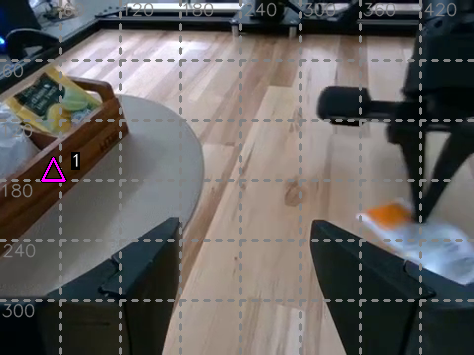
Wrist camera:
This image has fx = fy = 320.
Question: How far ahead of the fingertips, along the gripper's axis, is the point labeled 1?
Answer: Counting only the direction the gripper points, the point labeled 1 is ahead of the jaw tips by 19.0 cm.

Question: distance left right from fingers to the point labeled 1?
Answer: The lateral shift required before the jaws line up with the point labeled 1 is 17.1 cm left.

